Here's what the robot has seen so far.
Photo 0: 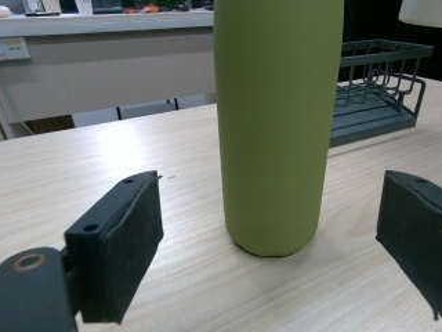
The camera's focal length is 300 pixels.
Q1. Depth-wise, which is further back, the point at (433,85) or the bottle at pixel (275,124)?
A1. point at (433,85)

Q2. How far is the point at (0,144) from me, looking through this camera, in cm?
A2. 42.5

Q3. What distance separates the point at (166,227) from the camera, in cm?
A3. 25.2

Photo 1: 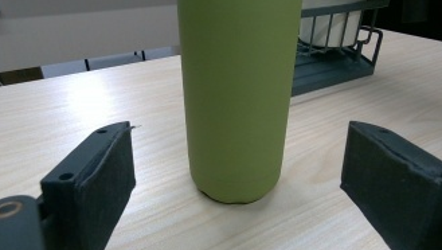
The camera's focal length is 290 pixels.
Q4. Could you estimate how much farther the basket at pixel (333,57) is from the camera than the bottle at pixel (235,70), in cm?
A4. 26.7

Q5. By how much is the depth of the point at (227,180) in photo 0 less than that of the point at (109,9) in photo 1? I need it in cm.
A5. 120.9

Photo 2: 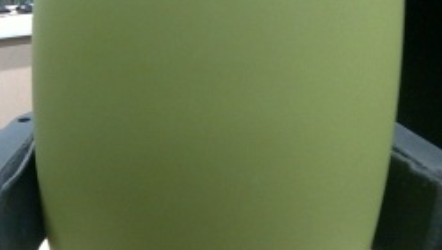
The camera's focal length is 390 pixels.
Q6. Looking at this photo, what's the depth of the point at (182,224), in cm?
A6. 6.1

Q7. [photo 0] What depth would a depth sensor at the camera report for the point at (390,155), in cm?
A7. 34.0

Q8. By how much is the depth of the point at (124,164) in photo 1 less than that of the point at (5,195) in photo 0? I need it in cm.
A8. 21.5

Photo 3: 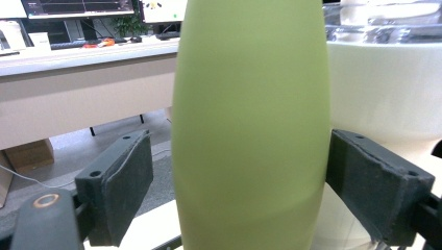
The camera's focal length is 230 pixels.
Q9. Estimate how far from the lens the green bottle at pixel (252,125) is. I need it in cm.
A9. 5.6

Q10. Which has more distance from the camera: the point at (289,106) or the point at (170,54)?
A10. point at (170,54)

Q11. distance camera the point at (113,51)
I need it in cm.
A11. 117.8

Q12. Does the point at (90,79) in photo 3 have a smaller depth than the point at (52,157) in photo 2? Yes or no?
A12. no

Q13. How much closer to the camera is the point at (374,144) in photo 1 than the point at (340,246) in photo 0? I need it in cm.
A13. 13.3

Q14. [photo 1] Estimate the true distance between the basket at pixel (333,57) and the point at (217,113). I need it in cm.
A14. 31.6

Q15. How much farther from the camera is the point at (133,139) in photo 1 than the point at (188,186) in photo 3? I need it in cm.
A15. 22.3

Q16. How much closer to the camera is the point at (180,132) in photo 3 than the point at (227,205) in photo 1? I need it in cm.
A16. 13.9

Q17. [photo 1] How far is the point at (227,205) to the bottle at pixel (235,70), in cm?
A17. 10.6

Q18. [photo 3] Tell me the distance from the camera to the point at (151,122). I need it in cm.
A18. 206.2

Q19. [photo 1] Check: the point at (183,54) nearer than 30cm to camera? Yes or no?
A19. yes

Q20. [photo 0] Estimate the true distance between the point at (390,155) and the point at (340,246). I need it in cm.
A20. 18.0

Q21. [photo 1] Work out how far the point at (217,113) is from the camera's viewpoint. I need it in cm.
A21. 17.7

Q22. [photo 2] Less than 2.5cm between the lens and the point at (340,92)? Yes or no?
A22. no

